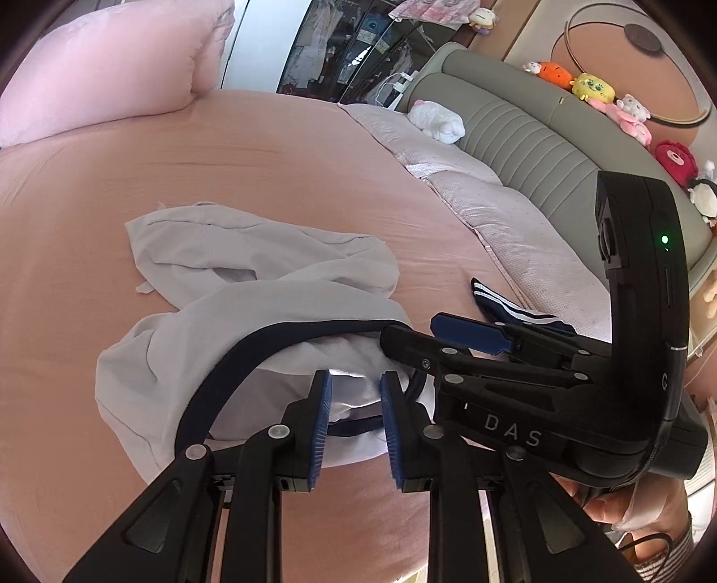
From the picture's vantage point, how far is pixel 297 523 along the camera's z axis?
0.152 metres

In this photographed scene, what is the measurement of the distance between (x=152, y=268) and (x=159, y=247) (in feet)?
0.078

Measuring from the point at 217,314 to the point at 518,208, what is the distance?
0.866 meters

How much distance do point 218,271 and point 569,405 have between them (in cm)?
27.8

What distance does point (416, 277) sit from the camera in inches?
15.33

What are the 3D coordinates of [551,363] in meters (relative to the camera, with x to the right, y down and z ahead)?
(0.111, 0.032, 0.124)

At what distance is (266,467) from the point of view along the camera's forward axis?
60mm

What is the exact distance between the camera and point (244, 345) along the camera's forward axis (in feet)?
0.367

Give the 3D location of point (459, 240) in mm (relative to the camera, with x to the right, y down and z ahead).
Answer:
(219, -139, 540)

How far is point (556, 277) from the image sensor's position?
0.507 meters

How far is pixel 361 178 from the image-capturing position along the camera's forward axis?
54.9 cm

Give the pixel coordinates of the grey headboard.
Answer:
(516, 135)

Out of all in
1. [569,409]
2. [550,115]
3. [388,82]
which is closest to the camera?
[569,409]

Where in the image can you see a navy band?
(242,354)

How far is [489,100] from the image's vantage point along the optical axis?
32.58 inches

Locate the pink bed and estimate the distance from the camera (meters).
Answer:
[224, 148], 0.445 meters

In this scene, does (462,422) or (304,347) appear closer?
(462,422)

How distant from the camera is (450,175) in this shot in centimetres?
70.5

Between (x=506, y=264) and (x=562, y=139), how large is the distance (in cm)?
68.0

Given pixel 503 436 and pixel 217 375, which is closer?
pixel 503 436
